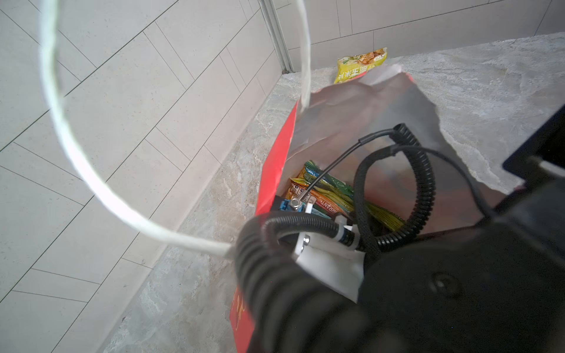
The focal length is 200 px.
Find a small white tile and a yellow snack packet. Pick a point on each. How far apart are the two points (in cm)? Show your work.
Small white tile: at (99, 318), depth ≈ 44.0 cm
Yellow snack packet: at (352, 65), depth ≈ 54.6 cm
Difference across the image ≈ 84.8 cm
Depth difference = 54.6 − 44.0 = 10.6 cm
Total distance = √(difference across the image² + depth difference²) = √(84.8² + 10.6²) = 85.5 cm
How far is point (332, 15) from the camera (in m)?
0.614
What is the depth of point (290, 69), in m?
0.813
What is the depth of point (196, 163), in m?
0.579
